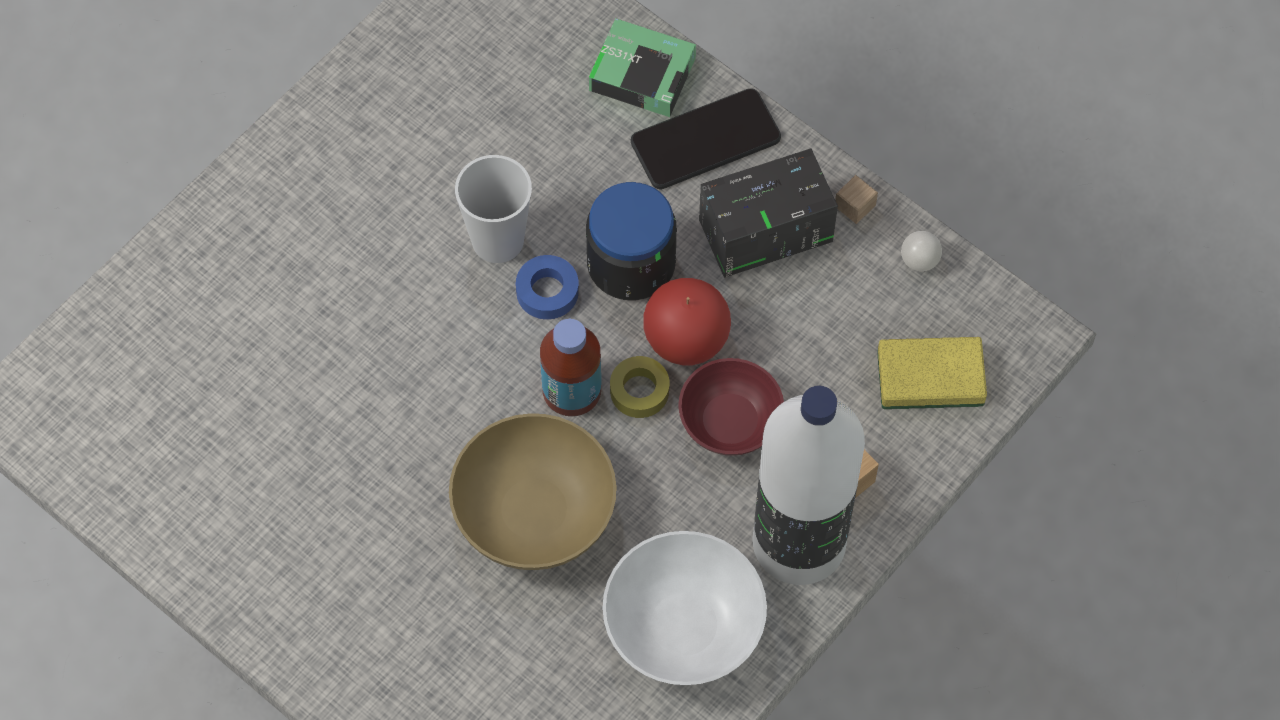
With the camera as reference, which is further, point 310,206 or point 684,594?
point 310,206

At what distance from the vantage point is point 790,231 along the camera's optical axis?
8.987 ft

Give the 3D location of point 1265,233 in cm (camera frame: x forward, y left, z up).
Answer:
(350.5, -77.5, 15.7)

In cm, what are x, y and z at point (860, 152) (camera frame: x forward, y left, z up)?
(355.3, -27.7, 26.1)

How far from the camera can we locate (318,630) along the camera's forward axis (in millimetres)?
2616

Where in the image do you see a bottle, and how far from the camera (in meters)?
(807, 486), 2.429 meters

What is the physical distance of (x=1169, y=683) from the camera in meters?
3.250

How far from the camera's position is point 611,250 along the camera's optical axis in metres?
2.685

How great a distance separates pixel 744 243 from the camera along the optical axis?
2726mm

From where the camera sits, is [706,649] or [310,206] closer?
[706,649]

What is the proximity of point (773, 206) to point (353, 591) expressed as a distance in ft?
1.787

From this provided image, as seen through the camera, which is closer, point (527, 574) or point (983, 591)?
point (527, 574)

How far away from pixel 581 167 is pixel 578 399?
0.904 ft

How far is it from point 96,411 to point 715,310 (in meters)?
0.601

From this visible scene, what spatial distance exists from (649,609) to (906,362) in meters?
0.348

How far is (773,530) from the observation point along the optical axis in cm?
254.8

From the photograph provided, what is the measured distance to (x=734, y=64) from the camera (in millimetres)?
3609

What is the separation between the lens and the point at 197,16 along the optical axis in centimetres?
363.8
